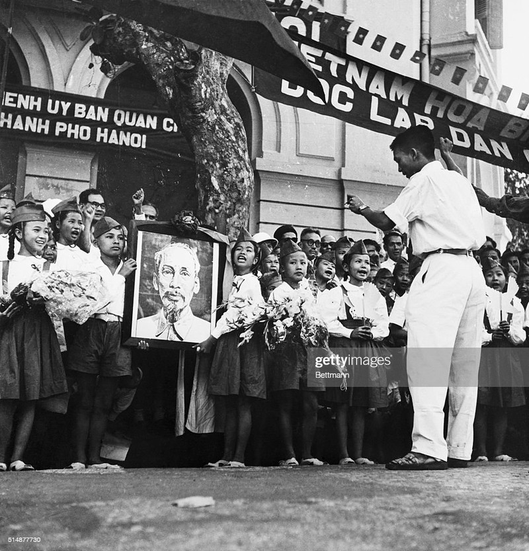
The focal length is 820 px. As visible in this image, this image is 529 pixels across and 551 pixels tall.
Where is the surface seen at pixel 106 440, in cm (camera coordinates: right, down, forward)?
(-90, 94, 469)

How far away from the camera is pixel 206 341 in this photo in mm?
4918

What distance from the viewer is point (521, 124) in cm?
592

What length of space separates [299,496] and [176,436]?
1810mm

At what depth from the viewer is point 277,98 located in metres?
5.25

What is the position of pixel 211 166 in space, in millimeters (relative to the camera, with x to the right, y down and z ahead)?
(-336, -688, 5176)

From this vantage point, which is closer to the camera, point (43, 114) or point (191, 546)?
point (191, 546)

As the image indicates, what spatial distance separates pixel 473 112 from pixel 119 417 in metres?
3.19

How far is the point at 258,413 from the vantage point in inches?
196

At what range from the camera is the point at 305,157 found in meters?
5.30

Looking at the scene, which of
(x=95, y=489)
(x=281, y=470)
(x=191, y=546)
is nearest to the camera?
(x=191, y=546)

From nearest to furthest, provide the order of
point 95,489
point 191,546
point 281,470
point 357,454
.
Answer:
point 191,546 < point 95,489 < point 281,470 < point 357,454

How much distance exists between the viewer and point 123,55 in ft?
16.7

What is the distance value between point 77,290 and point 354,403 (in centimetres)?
186

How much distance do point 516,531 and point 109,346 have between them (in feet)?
8.49

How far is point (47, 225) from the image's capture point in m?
4.77

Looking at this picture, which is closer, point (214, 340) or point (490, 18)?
point (214, 340)

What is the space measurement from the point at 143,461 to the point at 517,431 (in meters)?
2.60

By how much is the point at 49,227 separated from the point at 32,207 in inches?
6.0

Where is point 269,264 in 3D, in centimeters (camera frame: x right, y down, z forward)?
(3, -7, 523)

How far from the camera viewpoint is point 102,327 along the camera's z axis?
4727 millimetres

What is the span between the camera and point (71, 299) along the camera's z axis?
15.2 feet

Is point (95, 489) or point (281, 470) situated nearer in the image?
point (95, 489)
